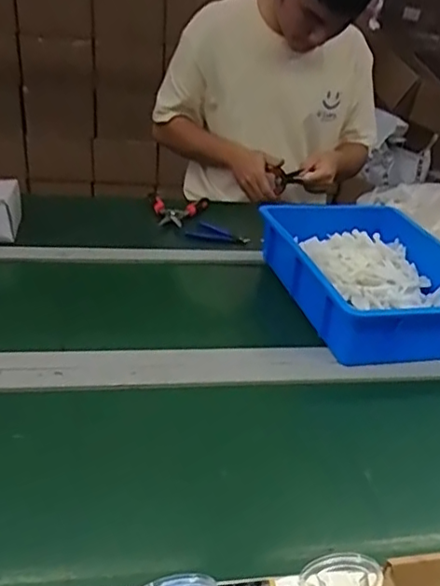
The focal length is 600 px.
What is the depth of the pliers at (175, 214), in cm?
128.2
